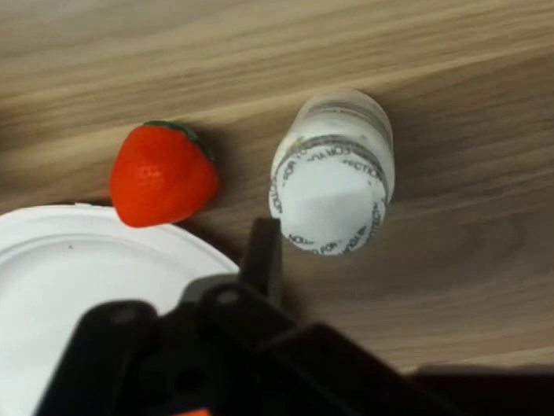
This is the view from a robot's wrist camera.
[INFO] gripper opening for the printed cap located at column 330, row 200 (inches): 1.5
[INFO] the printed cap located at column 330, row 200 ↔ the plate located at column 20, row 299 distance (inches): 8.6
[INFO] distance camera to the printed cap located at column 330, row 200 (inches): 7.5
